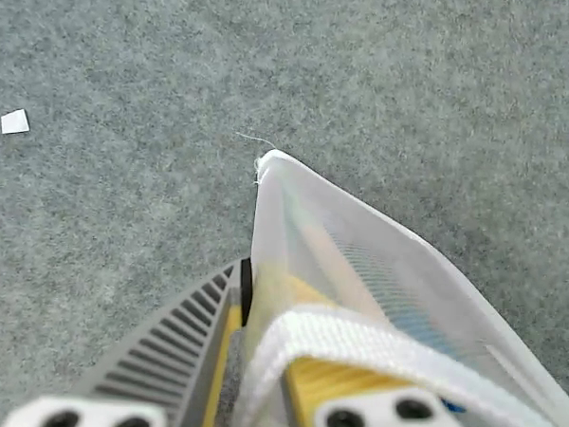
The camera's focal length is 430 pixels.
* **pixel (371,110) observed depth:** 29.0 cm
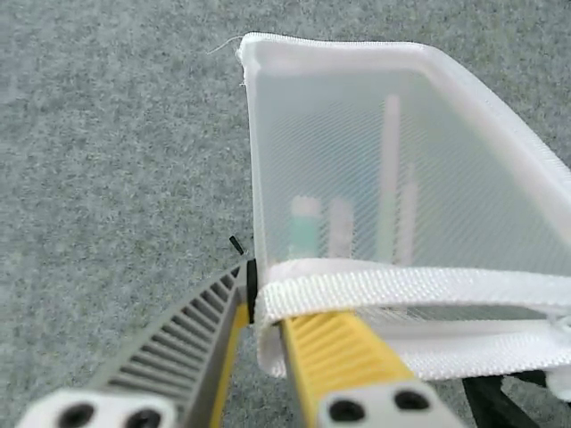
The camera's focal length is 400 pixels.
* **pixel (426,104) observed depth:** 25.0 cm
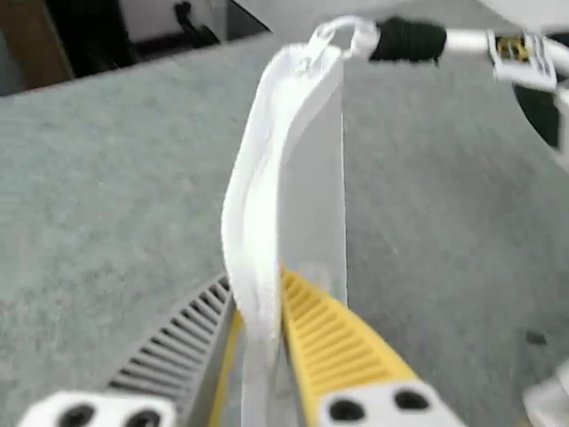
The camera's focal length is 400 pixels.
* **pixel (530,317) observed depth:** 30.6 cm
